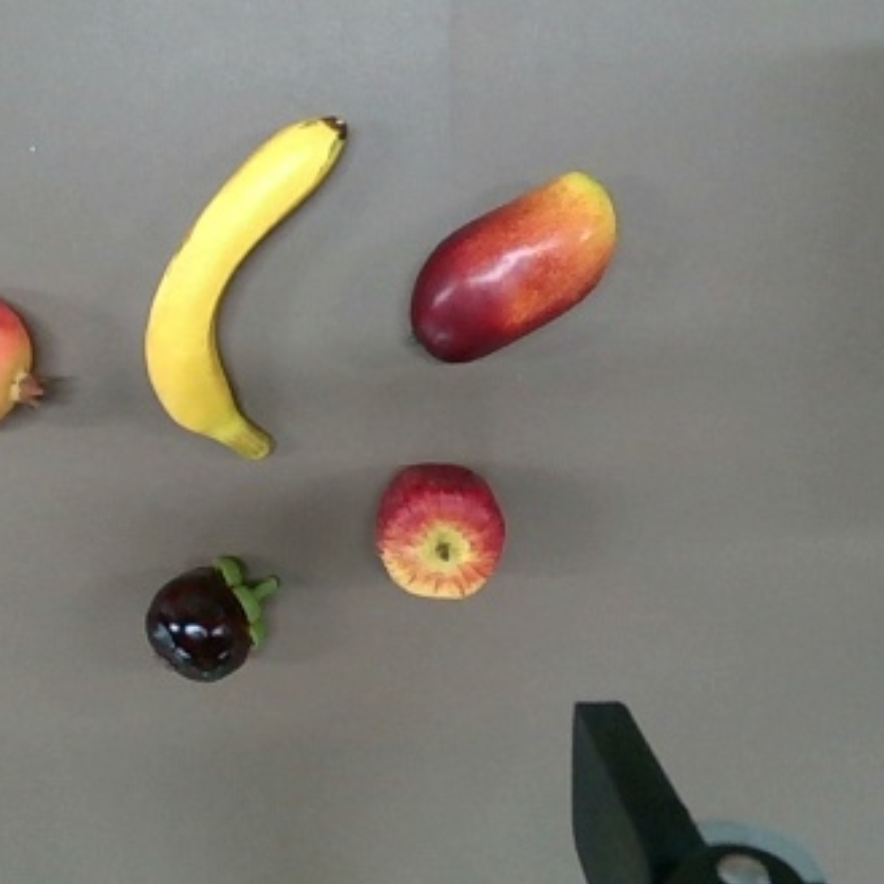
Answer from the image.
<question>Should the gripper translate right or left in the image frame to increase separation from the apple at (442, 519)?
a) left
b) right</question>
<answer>a) left</answer>
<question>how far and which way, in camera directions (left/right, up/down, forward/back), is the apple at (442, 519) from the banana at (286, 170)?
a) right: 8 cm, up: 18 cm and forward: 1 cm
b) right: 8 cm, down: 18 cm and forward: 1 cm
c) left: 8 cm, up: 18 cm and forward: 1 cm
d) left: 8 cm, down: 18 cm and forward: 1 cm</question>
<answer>b) right: 8 cm, down: 18 cm and forward: 1 cm</answer>
